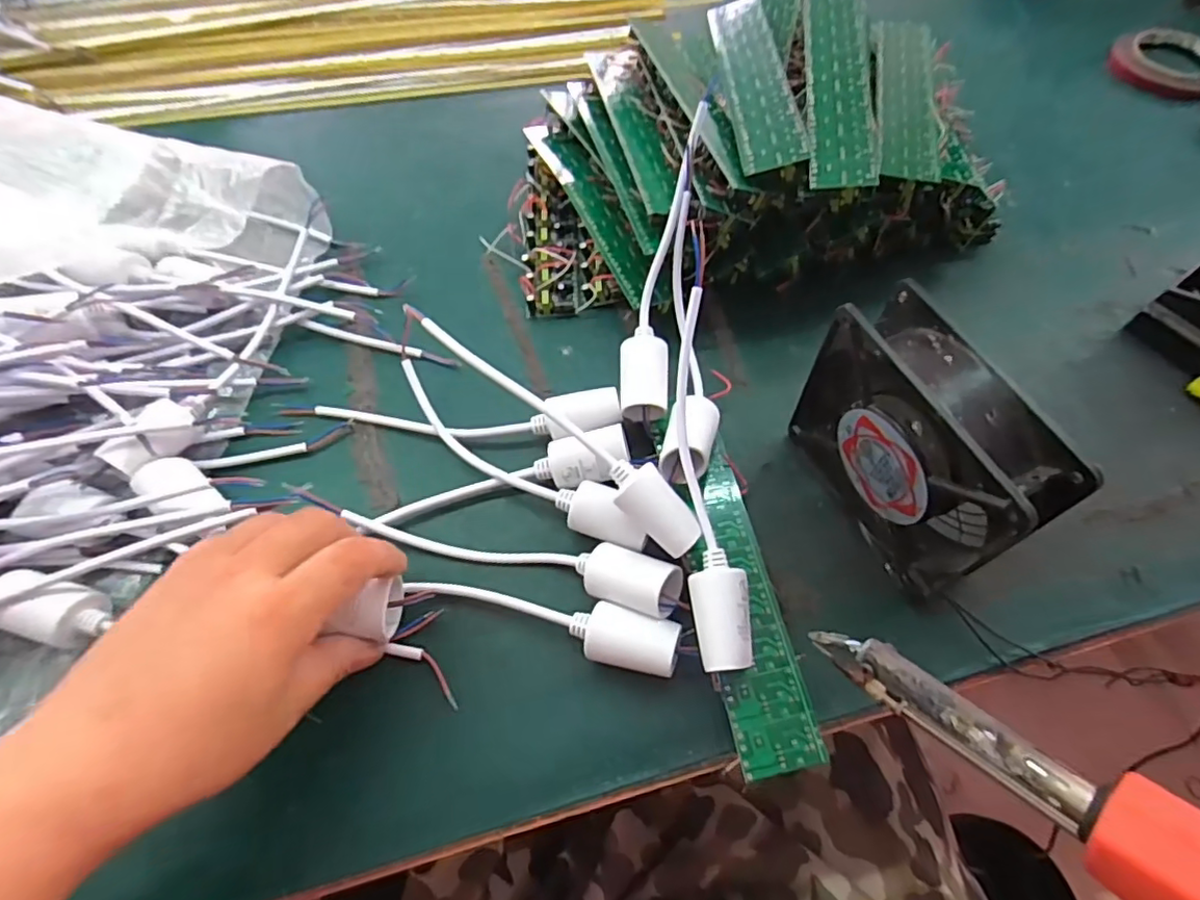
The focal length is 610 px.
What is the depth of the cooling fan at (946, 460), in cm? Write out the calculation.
Edges: (839, 307), (1050, 522)
Physical size ≈ 14.9 cm
Size in the image = √((1050 - 839)² + (522 - 307)²) = 301 px
Distance from the camera = focal length · physical size / size in the image = 610 · 14.9 / 301 = 30.2 cm
